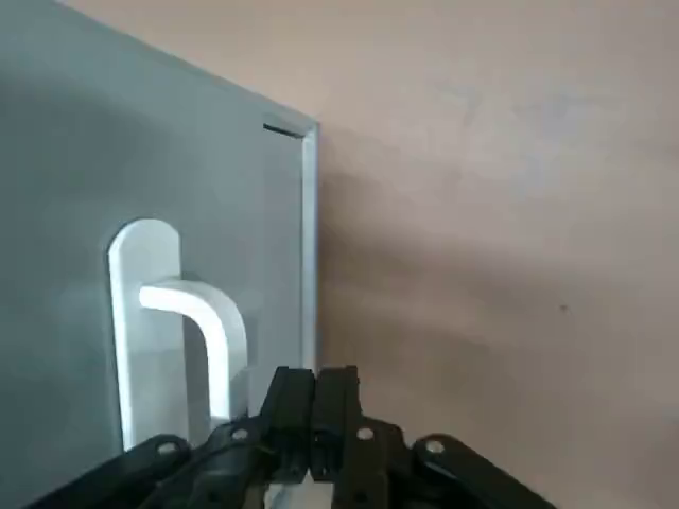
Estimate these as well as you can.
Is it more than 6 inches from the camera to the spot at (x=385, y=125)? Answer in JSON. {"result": true}
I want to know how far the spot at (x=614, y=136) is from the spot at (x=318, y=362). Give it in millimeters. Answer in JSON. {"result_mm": 315}
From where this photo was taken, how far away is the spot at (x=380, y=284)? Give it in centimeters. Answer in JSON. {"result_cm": 37.4}
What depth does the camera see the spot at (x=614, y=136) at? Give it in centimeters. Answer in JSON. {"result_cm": 30.6}
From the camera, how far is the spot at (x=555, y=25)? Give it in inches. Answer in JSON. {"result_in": 12.0}
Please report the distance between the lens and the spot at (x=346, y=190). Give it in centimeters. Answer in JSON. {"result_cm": 36.9}
